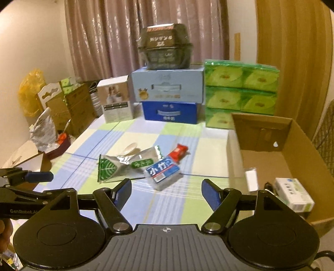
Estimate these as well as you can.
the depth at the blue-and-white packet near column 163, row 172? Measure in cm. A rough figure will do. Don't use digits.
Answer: thirty-eight centimetres
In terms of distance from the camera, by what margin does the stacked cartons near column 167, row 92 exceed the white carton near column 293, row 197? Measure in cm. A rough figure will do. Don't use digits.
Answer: thirty-three centimetres
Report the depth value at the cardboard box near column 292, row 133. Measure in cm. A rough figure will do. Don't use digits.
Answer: thirty-five centimetres
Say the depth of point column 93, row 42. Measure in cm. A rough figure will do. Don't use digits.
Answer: one hundred thirty-six centimetres
